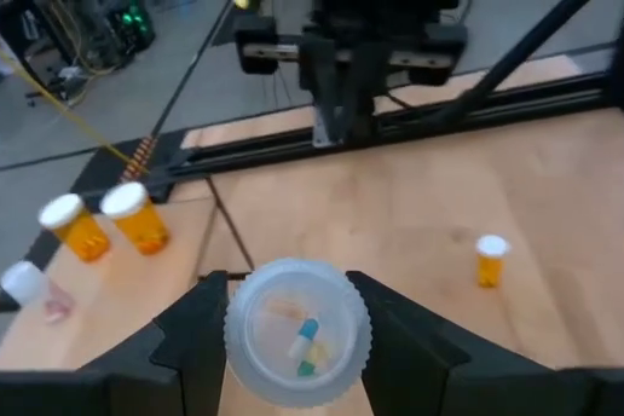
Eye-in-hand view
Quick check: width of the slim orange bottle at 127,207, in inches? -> For the slim orange bottle at 127,207, the width is 1.5 in.
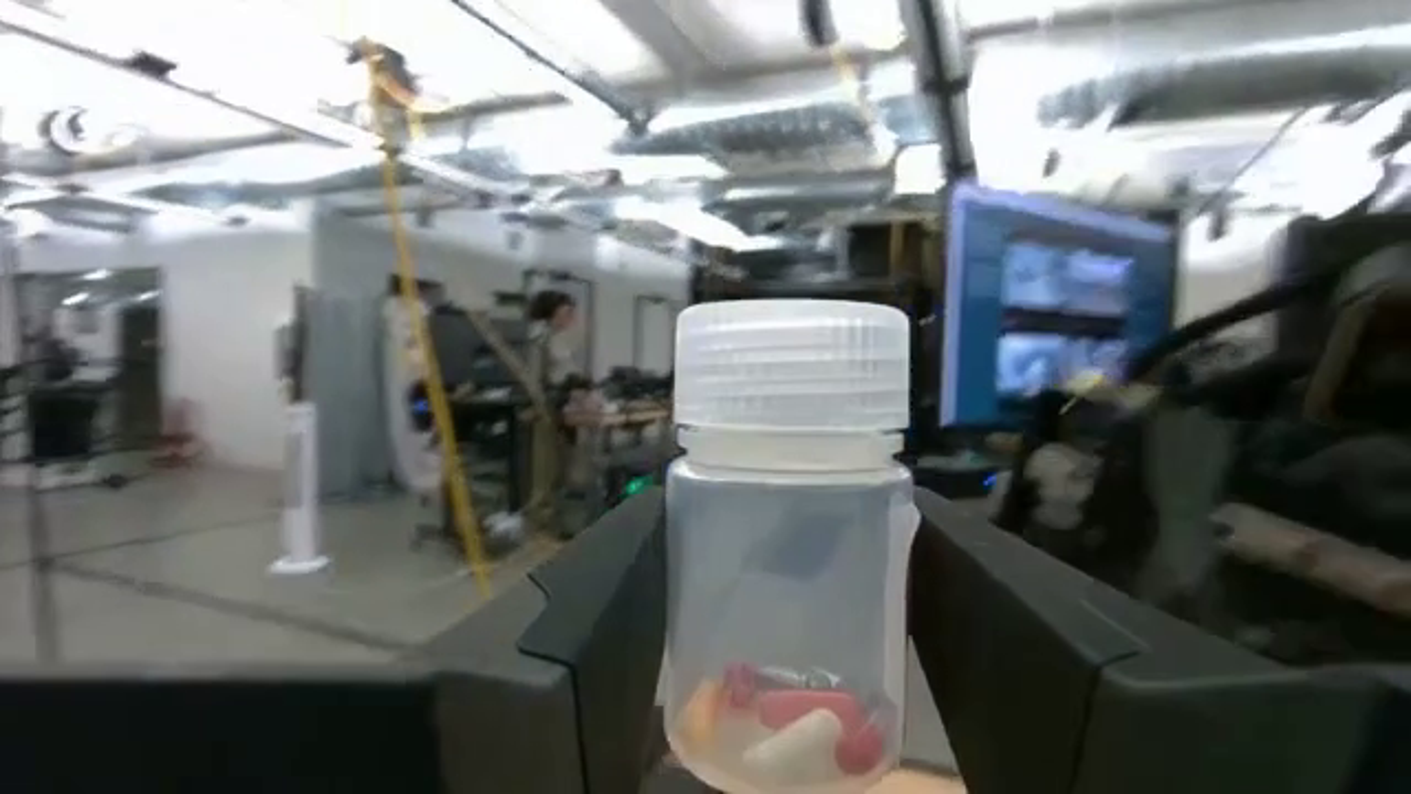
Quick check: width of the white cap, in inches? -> For the white cap, the width is 0.7 in.
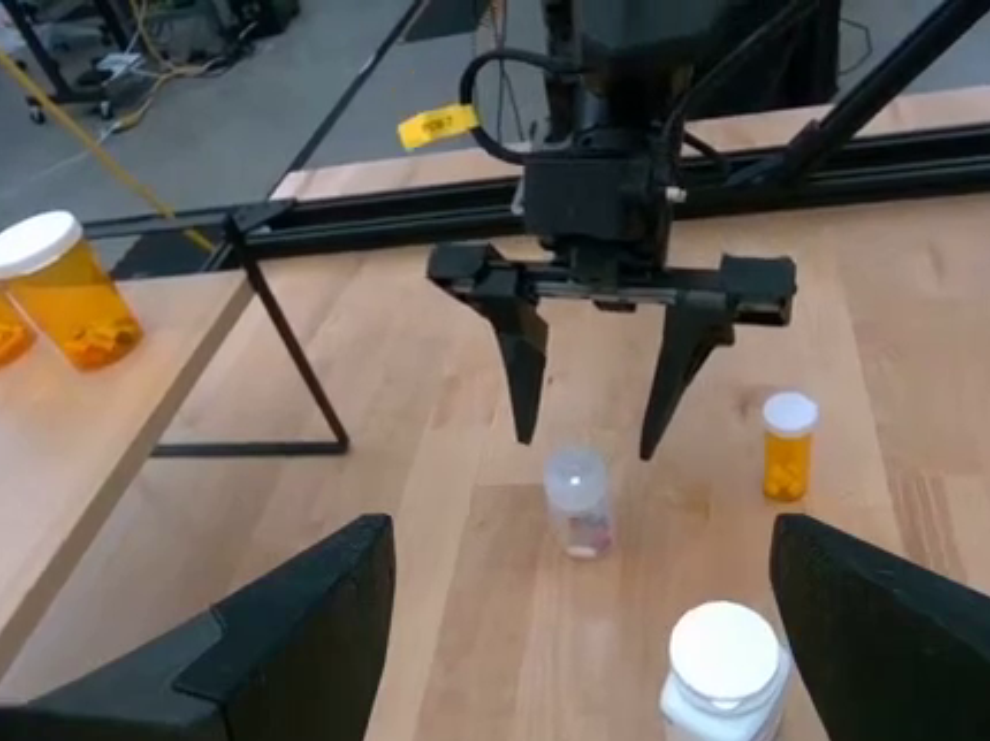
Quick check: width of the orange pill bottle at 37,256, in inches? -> For the orange pill bottle at 37,256, the width is 1.6 in.
